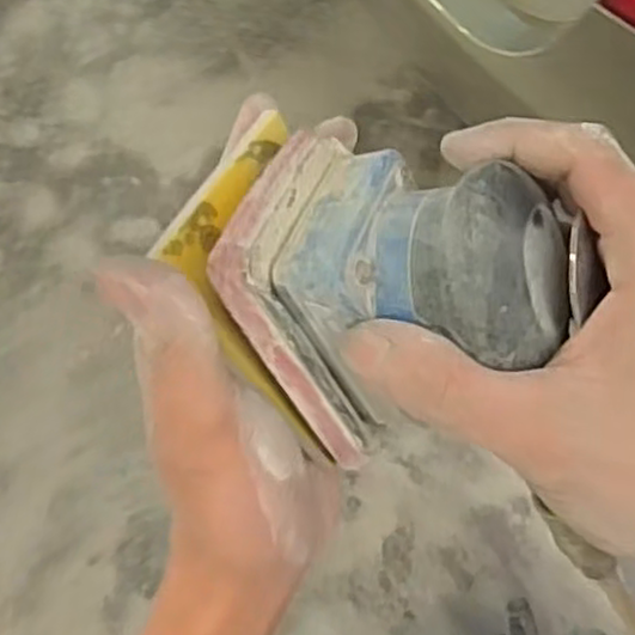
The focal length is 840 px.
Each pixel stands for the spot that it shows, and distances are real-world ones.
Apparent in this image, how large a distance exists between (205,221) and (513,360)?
0.104 meters

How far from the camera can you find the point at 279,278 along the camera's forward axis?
0.821ft

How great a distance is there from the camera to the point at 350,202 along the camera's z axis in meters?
0.253

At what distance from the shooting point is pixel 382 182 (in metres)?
0.261

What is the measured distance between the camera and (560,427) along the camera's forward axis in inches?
8.89

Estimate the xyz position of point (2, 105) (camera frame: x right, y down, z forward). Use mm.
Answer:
(-637, -445, 1821)

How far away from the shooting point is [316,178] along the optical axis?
0.888 feet

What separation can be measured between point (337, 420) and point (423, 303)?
59mm

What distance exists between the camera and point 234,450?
0.846 ft

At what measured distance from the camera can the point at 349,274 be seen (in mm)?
240

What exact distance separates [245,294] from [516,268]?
0.252 ft

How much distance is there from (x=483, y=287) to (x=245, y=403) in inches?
3.29

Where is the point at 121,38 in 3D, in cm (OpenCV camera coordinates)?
(-40.4, -58.3, 177.5)

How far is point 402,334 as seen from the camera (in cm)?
23.9

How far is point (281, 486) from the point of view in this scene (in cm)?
26.9

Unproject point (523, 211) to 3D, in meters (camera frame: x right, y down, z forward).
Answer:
(0.059, -0.030, 0.234)
